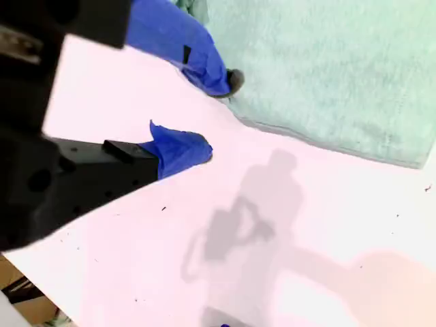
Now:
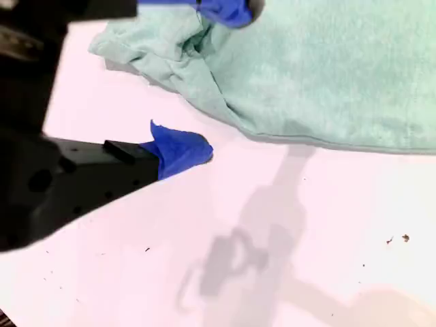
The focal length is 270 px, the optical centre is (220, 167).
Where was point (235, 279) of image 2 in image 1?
[241, 245]
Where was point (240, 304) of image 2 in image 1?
[247, 270]
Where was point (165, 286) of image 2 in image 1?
[169, 254]
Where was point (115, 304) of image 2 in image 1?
[120, 272]
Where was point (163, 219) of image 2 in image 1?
[166, 187]
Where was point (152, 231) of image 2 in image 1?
[154, 199]
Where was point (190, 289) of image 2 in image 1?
[195, 257]
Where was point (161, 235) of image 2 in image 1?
[163, 203]
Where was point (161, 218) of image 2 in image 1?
[164, 186]
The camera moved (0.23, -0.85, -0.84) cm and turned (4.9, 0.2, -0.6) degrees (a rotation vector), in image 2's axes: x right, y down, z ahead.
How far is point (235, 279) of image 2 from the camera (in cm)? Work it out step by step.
Same point in image 1: (241, 245)
Lens distortion: small
With the camera's turn undone = (241, 245) rotated by (-4.9, -0.2, 0.6) degrees = (240, 271)
Shift in y = 271 - 279 = -8 px, too small to triangulate
Depth: about 16.4 cm
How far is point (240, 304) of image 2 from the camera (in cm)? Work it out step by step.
Same point in image 1: (247, 270)
Lens distortion: small
With the camera's turn undone = (247, 270) rotated by (-4.9, -0.2, 0.6) degrees = (246, 298)
Shift in x = 246 - 240 = 6 px, too small to triangulate
Depth: about 15.9 cm
